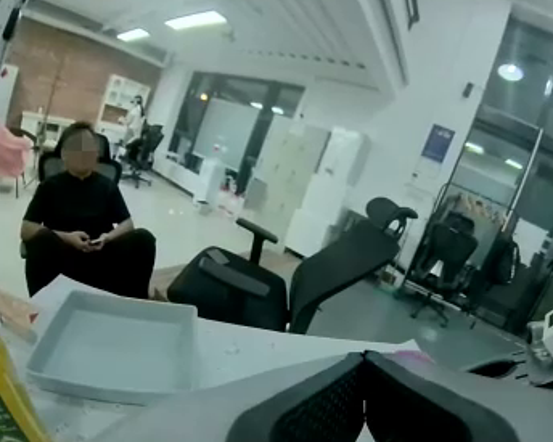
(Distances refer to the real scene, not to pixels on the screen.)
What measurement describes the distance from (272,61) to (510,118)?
3766mm

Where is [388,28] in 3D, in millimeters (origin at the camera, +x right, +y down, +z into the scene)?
(920, -1894, 1834)

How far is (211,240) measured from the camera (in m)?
3.114

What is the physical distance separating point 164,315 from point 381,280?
2.820 metres

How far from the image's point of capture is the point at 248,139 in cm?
445.8

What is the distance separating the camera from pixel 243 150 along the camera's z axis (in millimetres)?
4506

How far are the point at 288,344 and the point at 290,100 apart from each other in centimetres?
426.4

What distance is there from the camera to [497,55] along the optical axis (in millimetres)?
2088

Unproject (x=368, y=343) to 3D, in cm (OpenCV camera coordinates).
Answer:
(17.2, 24.6, 42.5)

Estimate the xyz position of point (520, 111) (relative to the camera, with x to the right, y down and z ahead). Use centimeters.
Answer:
(299.2, -154.5, 197.4)

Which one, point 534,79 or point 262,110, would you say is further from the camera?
point 262,110

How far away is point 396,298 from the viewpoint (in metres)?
2.427

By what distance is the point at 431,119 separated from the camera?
2492 millimetres

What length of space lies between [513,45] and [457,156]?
6.882ft

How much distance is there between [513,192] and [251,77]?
15.605 feet

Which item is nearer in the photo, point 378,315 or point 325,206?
point 378,315

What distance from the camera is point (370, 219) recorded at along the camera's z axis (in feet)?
3.593

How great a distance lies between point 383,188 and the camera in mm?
2831

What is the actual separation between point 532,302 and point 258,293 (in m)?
3.530

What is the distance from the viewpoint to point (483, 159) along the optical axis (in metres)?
2.265
